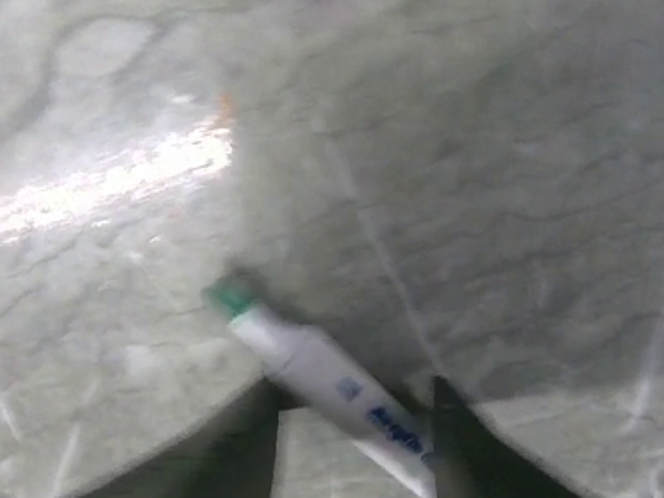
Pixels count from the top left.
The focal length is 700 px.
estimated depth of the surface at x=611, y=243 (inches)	5.0
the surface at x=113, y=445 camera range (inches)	6.3
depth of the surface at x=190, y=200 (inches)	5.1
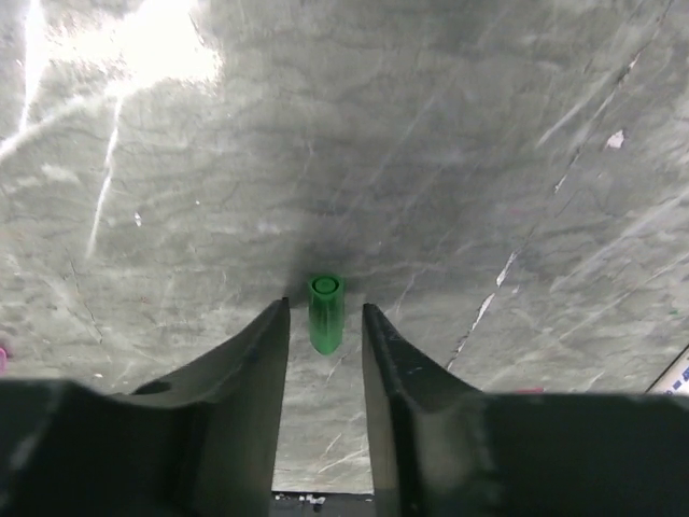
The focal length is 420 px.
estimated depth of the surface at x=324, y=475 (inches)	10.0
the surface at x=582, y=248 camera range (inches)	5.7
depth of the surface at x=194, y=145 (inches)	4.5
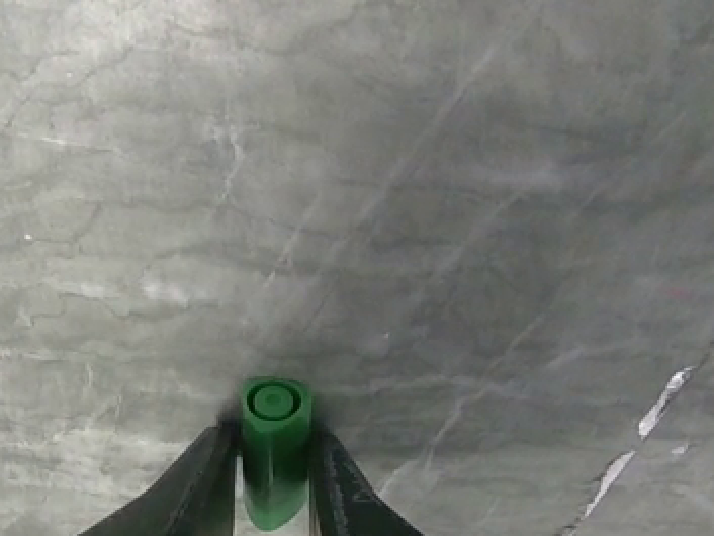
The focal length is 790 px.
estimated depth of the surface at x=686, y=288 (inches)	4.7
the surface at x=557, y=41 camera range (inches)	3.8
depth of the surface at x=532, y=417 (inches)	5.4
